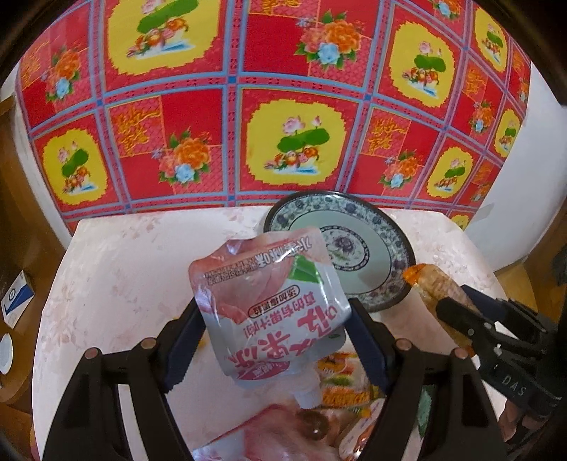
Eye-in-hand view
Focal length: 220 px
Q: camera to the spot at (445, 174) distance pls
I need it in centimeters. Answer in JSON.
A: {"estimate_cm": 27.6}
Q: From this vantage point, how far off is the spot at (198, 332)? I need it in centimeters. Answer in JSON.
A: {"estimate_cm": 9.2}
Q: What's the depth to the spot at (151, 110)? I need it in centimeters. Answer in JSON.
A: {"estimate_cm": 16.7}
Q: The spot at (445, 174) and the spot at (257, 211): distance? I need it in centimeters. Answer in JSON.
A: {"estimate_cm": 32.7}
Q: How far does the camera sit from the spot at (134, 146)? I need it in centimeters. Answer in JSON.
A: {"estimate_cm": 19.1}
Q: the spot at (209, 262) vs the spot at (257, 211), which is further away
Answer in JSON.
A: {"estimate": "spot at (257, 211)"}
